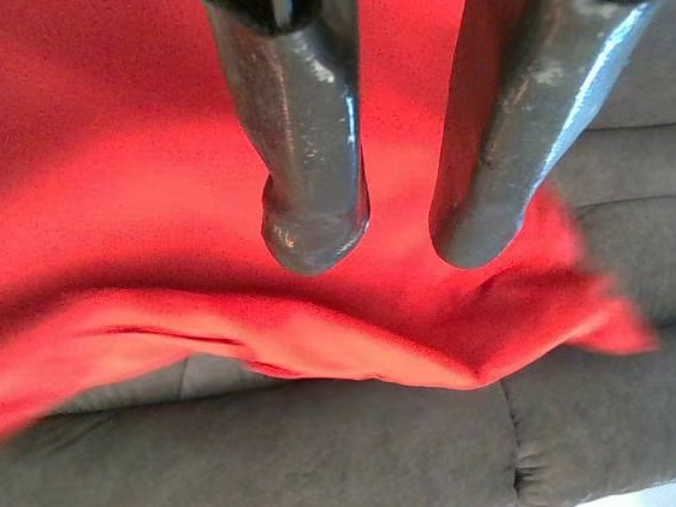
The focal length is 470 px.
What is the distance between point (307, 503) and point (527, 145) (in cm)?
56.0

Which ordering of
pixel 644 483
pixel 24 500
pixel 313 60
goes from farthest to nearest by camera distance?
pixel 644 483
pixel 24 500
pixel 313 60

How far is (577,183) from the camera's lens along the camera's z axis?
27.98 inches

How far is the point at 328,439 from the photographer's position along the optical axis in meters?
0.556

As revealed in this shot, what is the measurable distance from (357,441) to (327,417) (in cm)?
4.5

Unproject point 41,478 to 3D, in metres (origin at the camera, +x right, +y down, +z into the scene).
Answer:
(-0.313, 0.239, 0.508)

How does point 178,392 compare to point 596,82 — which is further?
point 178,392

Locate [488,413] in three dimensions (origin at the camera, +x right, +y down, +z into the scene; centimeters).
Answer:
(19.9, 21.2, 61.7)

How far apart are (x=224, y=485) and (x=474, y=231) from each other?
0.528 metres

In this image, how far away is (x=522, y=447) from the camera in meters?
0.618

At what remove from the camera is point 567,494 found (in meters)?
0.620

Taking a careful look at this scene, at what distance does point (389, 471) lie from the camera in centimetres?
55.8

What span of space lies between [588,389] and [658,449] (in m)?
0.121

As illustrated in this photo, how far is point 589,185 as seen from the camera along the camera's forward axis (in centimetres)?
71.1

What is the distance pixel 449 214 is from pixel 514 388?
0.628 metres

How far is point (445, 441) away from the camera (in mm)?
585

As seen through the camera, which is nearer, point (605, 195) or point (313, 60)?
point (313, 60)

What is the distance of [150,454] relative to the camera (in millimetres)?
525

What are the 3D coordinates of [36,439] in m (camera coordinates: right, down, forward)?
(-0.332, 0.205, 0.530)

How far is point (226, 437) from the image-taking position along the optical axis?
1.782 feet

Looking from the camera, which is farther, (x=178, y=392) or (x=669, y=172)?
(x=669, y=172)

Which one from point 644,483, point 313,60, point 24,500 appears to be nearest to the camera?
point 313,60

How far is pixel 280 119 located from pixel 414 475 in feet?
1.934
